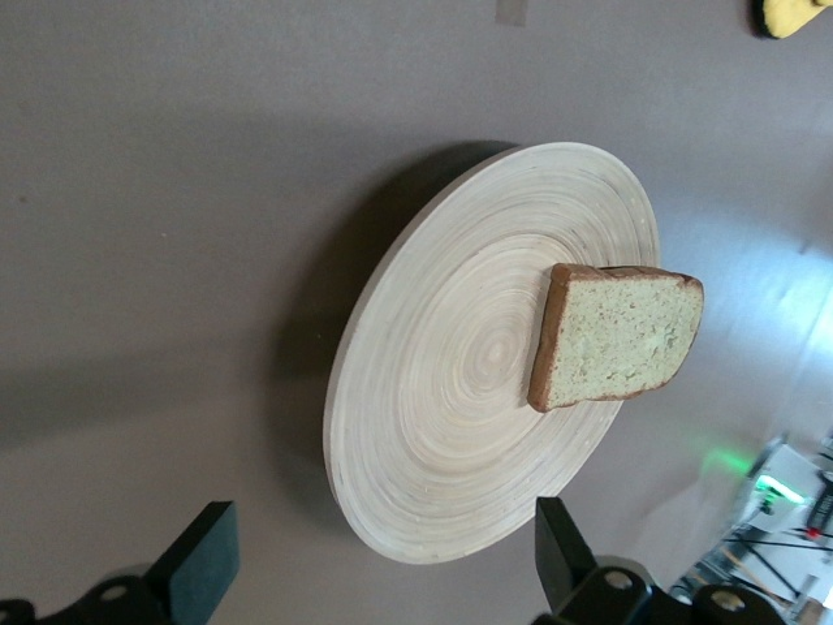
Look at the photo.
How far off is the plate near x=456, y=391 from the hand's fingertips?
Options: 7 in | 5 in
7 in
